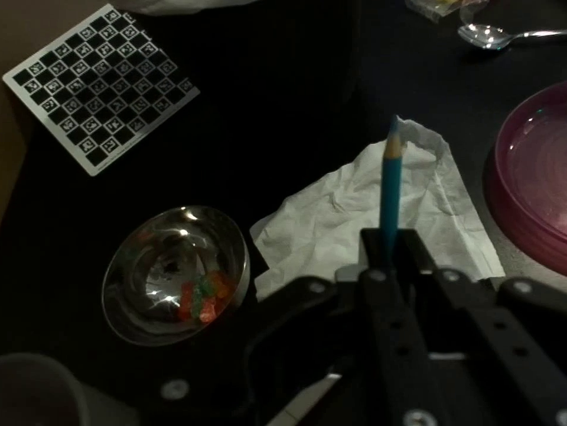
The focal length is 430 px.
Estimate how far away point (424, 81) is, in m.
0.473
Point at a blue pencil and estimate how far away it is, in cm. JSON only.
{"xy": [392, 157], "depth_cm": 15.5}
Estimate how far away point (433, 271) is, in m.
0.135
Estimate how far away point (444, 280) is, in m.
0.127
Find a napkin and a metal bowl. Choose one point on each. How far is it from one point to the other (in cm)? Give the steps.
Napkin: pixel (306, 237), depth ≈ 39.6 cm
Metal bowl: pixel (185, 246), depth ≈ 36.8 cm
Gap in the image plane ≈ 10.3 cm
Depth gap = 39.6 − 36.8 = 2.8 cm
Total distance = √(gap in the image plane² + depth gap²) = √(10.3² + 2.8²) = 10.7 cm
